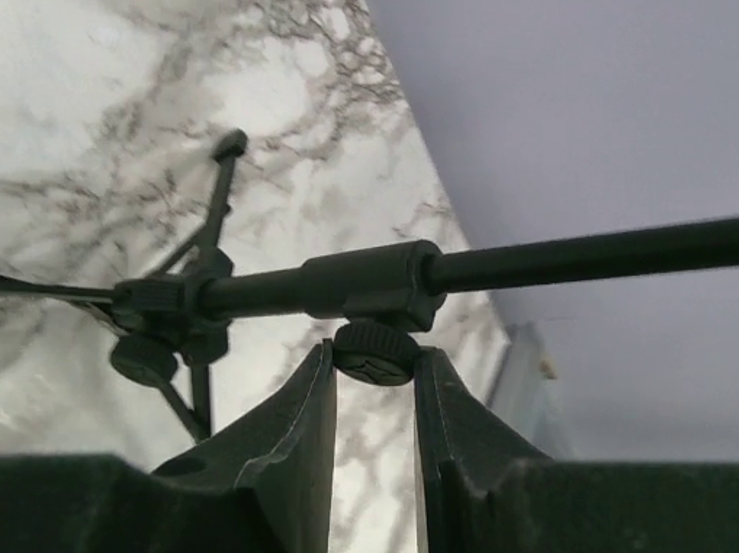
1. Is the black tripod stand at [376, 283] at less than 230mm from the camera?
Yes.
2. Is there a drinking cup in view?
No, there isn't.
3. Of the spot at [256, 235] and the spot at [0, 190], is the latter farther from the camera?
No.
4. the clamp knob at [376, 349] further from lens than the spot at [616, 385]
No.
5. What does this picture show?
A black stand with a long pole and round knobs over a white and grey marbled surface, with a dark gripper's fingers on either side of one knob.
